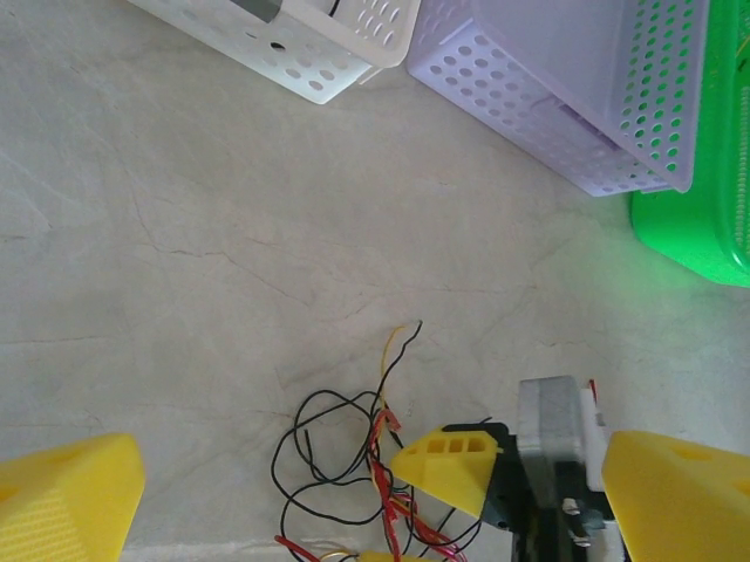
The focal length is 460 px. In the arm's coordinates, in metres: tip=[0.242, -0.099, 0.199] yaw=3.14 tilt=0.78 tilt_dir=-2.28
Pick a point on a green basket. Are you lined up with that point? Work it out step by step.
Green basket: pixel (699, 227)
Spot straight below the gripper: (186, 381)
Error right in the image ≈ 0.402 m
Error up in the image ≈ 0.113 m
Image right, in the arm's axes = (cos(yaw), sin(yaw)) = (cos(3.14), sin(3.14)) = (-1.000, 0.002)
Image up, in the arm's axes = (-sin(yaw), cos(yaw)) = (-0.002, -1.000)
Move = error right × image right + error up × image up = 0.402 × (-1.000, 0.002) + 0.113 × (-0.002, -1.000) = (-0.402, -0.112) m
New position = tip + move = (0.242, -0.099) + (-0.402, -0.112) = (-0.160, -0.211) m
Length of the move = √((-0.402)² + (-0.112)²) = 0.417 m
Lined up (within 0.02 m)? 0.417 ≥ 0.02, so no
